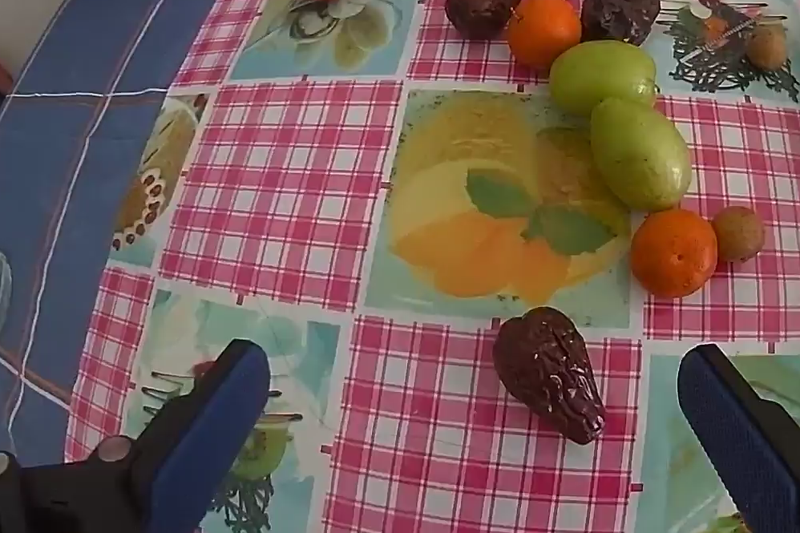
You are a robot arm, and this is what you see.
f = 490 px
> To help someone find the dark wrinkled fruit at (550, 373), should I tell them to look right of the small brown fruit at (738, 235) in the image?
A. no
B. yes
A
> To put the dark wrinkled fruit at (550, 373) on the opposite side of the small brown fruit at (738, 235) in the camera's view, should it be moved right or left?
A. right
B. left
A
